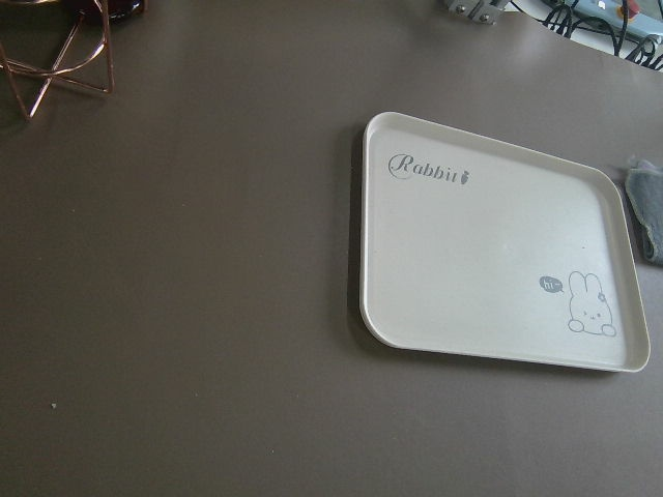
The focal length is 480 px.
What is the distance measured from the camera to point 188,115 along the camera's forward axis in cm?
38.9

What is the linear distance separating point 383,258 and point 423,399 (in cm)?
11.7

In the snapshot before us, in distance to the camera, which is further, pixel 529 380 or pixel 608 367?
pixel 608 367

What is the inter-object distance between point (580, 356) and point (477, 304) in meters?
0.116

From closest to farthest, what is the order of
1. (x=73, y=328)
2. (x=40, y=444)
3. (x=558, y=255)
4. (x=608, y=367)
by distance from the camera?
(x=40, y=444), (x=73, y=328), (x=608, y=367), (x=558, y=255)

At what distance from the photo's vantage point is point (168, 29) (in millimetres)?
410

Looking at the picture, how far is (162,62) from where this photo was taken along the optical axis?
0.397 m

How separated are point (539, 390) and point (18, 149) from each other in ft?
1.480

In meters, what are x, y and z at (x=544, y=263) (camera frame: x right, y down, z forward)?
(0.206, 0.012, 0.468)

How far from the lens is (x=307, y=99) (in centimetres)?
43.6

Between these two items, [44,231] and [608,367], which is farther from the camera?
[608,367]

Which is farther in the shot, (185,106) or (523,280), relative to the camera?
(523,280)

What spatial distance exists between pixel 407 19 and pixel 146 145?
12.45 inches

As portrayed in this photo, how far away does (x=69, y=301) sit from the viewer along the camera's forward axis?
0.315 metres

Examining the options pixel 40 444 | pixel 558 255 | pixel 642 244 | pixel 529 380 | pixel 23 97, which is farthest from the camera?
pixel 642 244

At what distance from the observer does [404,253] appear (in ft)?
1.367

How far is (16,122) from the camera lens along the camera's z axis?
1.117ft

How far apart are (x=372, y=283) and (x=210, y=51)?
0.799 ft

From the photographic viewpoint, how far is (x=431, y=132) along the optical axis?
1.535 feet

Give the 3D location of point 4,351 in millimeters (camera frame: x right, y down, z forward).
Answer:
(-200, 61, 293)

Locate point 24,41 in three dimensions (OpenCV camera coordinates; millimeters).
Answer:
(-232, -158, 362)

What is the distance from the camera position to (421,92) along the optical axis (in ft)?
1.600

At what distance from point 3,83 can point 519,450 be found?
485 mm
